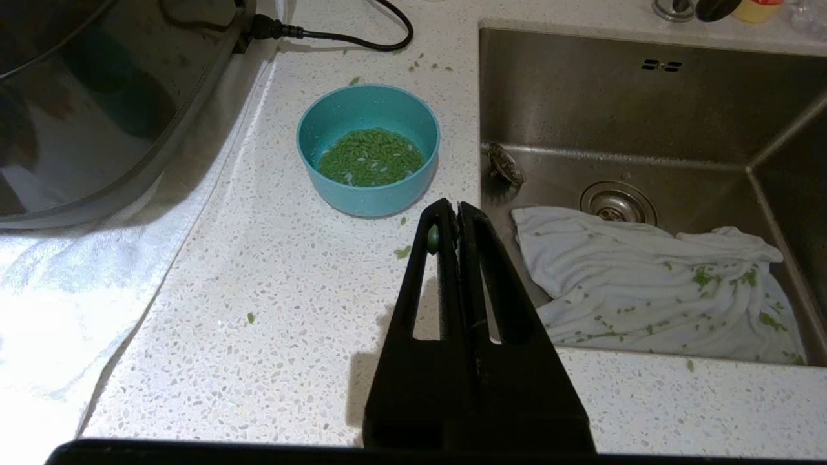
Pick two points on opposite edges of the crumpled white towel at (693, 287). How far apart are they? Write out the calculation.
Physical span ≈ 33.4 cm
Edge pixels: (528, 274), (786, 295)
Span in the image = √((786 − 528)² + (295 − 274)²) = 259 px
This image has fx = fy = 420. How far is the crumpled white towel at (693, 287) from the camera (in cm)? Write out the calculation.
Distance = focal length × physical span / span in the image = 420 × 33.4 / 259 = 54.2 cm
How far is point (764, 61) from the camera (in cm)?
48.5
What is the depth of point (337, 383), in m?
0.26
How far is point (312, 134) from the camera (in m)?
0.32
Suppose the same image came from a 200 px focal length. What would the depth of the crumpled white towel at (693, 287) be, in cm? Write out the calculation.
Distance = focal length × physical span / span in the image = 200 × 33.4 / 259 = 25.8 cm
